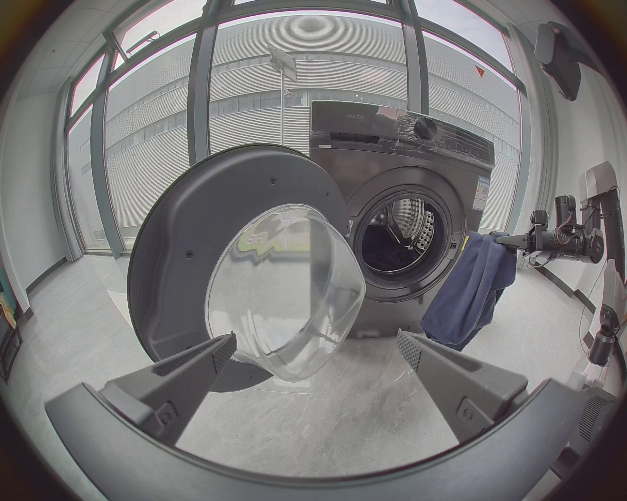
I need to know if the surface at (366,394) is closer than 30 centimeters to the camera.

no

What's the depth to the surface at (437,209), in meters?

Roughly 0.423 meters.

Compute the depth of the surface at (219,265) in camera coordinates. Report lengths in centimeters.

Depth: 17.4 centimeters.

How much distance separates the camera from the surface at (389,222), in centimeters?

74.6 centimeters from the camera.

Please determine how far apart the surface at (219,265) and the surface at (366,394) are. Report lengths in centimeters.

Estimated: 64.2 centimeters.

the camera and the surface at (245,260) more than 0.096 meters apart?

yes

